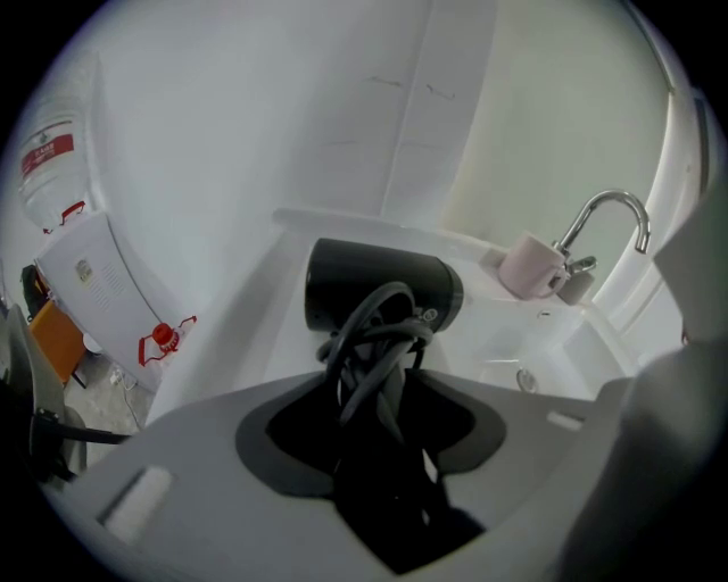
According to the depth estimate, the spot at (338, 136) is 18.5 centimetres from the camera.
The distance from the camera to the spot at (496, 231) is 40.1 centimetres.
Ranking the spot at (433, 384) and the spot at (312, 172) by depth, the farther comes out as the spot at (312, 172).
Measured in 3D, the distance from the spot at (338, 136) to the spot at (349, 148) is 2.2 centimetres.
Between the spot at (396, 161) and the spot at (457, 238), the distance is 15.4 centimetres.
